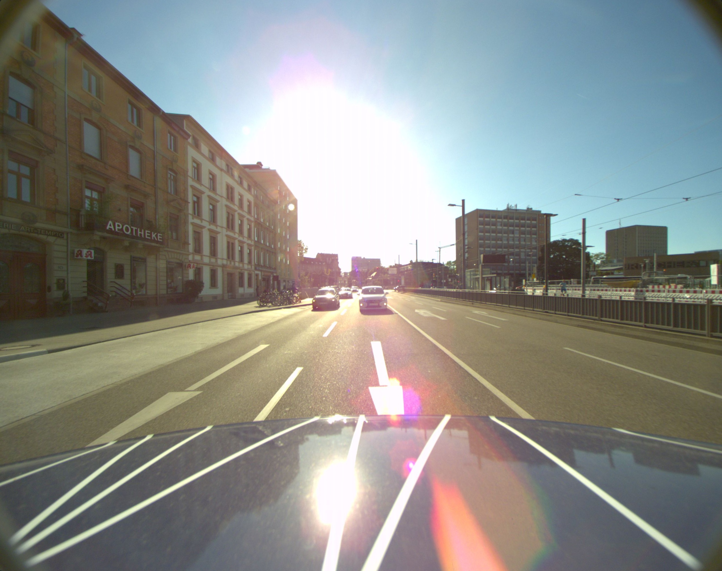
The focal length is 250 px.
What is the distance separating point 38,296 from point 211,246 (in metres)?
15.8

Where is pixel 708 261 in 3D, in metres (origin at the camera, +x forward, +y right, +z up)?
(51.25, 70.00, 5.40)

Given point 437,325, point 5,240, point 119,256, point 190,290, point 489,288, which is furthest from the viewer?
point 489,288

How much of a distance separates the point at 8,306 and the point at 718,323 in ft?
82.3

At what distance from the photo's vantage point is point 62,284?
43.3 feet

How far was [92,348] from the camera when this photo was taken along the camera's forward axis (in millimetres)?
6736

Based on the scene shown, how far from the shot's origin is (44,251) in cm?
1283

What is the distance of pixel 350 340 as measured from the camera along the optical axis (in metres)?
7.72

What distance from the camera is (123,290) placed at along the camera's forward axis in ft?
52.5

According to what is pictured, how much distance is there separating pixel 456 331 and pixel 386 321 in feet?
10.2

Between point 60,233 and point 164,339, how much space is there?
11467 millimetres

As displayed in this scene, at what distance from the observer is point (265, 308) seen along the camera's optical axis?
17.7 meters

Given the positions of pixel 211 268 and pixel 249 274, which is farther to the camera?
pixel 249 274

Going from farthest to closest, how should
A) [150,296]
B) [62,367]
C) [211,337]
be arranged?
[150,296] > [211,337] > [62,367]

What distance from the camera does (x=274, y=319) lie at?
12.9m

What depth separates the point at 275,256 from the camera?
45.8 meters

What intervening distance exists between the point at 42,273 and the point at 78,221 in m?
3.28

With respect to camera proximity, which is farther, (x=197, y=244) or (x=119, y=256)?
(x=197, y=244)

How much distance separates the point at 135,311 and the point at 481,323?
66.4 feet

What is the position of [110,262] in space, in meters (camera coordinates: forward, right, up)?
(15.92, -15.80, 1.64)

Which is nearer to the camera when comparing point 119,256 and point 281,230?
point 119,256

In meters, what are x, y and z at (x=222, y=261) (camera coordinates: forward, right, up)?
(28.54, -15.77, 3.03)

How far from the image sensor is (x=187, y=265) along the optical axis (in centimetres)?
2229
